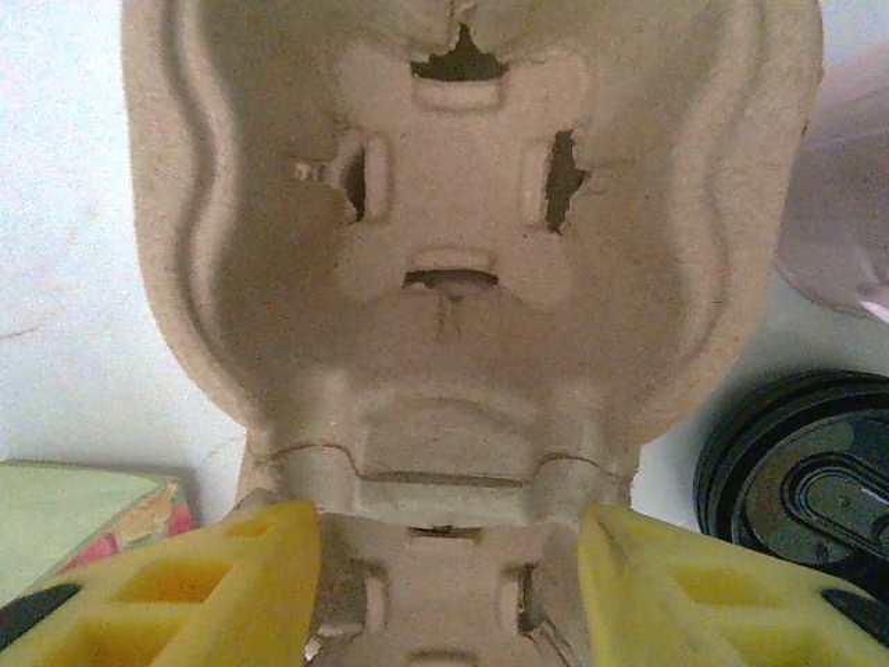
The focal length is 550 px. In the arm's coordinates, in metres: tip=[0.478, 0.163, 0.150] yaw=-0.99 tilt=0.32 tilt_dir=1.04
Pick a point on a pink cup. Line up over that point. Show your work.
Pink cup: pixel (848, 181)
Where the gripper would land: (455, 504)
Offset right in the picture: about 0.091 m
Offset up in the picture: about 0.064 m
Picture right, in the arm's axes = (cos(yaw), sin(yaw)) = (cos(-0.99), sin(-0.99)) = (0.549, -0.836)
Picture up, in the arm's axes = (-sin(yaw), cos(yaw)) = (0.836, 0.549)
Move = offset right * picture right + offset up * picture up = 0.091 * (0.549, -0.836) + 0.064 * (0.836, 0.549) = (0.103, -0.041) m
Target = tip + move = (0.478, 0.163) + (0.103, -0.041) = (0.581, 0.122) m
Distance to move = sqrt(0.103^2 + (-0.041)^2) = 0.111 m
Lined up already (within 0.02 m)? 0.111 >= 0.02, so no
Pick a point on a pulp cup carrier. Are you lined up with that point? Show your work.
Pulp cup carrier: pixel (459, 280)
Where the gripper would land: (455, 504)
Offset right in the picture: about -0.004 m
Offset up in the picture: about 0.039 m
Picture right, in the arm's axes = (cos(yaw), sin(yaw)) = (cos(-0.99), sin(-0.99)) = (0.549, -0.836)
Picture up, in the arm's axes = (-sin(yaw), cos(yaw)) = (0.836, 0.549)
Move = offset right * picture right + offset up * picture up = -0.004 * (0.549, -0.836) + 0.039 * (0.836, 0.549) = (0.030, 0.025) m
Target = tip + move = (0.478, 0.163) + (0.030, 0.025) = (0.508, 0.188) m
Distance to move = sqrt(0.030^2 + 0.025^2) = 0.039 m
Lined up (within 0.02 m)? 0.039 >= 0.02, so no
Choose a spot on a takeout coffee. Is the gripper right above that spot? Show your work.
Takeout coffee: pixel (806, 480)
Where the gripper would land: (455, 504)
Offset right in the picture: about 0.109 m
Offset up in the picture: about -0.033 m, ignoring height (the point only appears above the landing spot because of the viewpoint)
Picture right, in the arm's axes = (cos(yaw), sin(yaw)) = (cos(-0.99), sin(-0.99)) = (0.549, -0.836)
Picture up, in the arm's axes = (-sin(yaw), cos(yaw)) = (0.836, 0.549)
Move = offset right * picture right + offset up * picture up = 0.109 * (0.549, -0.836) + (-0.033) * (0.836, 0.549) = (0.032, -0.109) m
Target = tip + move = (0.478, 0.163) + (0.032, -0.109) = (0.510, 0.054) m
Distance to move = sqrt(0.032^2 + (-0.109)^2) = 0.114 m
Lined up (within 0.02 m)? 0.114 >= 0.02, so no
